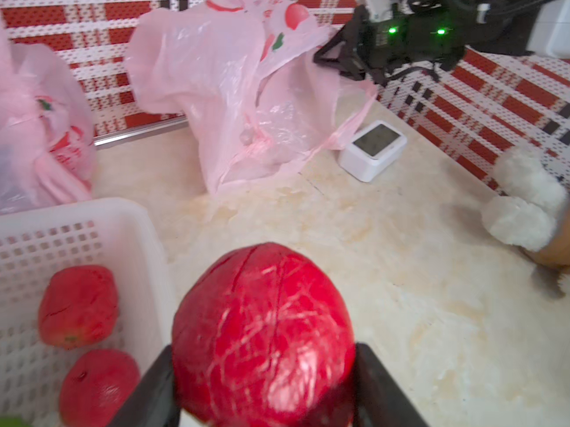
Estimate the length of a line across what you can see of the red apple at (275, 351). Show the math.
Physical span ≈ 5.0 cm
Edge pixels: (173, 351), (355, 351)
Span in the image = 355 − 173 = 182 px
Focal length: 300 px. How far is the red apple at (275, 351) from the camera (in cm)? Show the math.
Distance = focal length × physical span / span in the image = 300 × 5.0 / 182 = 8.2 cm
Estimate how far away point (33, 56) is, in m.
0.353
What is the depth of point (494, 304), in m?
0.431
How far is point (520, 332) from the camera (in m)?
0.410
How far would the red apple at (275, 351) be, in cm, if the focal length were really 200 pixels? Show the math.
Distance = focal length × physical span / span in the image = 200 × 5.0 / 182 = 5.5 cm
